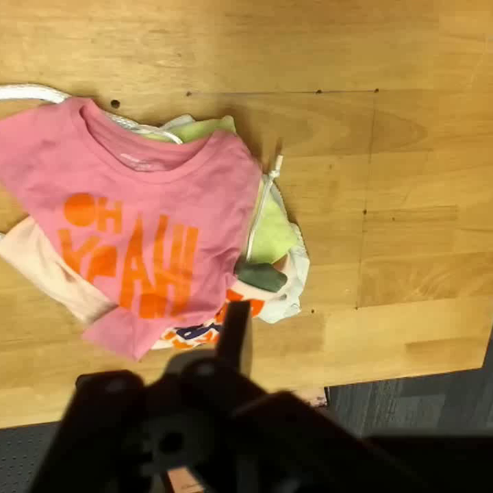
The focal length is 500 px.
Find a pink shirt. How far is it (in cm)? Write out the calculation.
Pixel: (140, 203)
Edges: (79, 98), (211, 317)
Apparent span = sqrt((211 - 79)^2 + (317 - 98)^2) = 256 px
Real span: about 27.1 cm
Depth = focal length * real span / apparent span = 500 * 27.1 / 256 = 52.9 cm
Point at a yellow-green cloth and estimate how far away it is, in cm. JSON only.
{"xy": [274, 235], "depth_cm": 55.5}
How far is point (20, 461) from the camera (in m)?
1.465
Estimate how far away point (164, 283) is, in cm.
56.3
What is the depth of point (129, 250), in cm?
55.1
